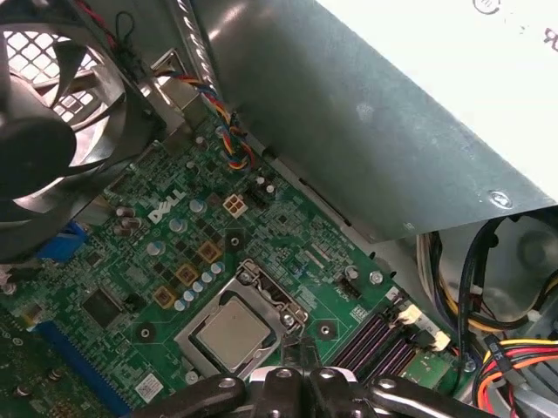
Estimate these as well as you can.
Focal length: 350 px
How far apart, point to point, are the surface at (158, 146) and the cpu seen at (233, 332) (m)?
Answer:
approx. 0.125 m
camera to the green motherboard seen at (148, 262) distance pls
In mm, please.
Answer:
approx. 212 mm
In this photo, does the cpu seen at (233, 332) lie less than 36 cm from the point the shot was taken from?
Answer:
yes
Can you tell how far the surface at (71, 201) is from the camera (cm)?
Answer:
approx. 16.2 cm
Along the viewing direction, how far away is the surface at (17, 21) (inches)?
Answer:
approx. 3.3 in
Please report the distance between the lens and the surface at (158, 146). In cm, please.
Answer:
approx. 22.2 cm
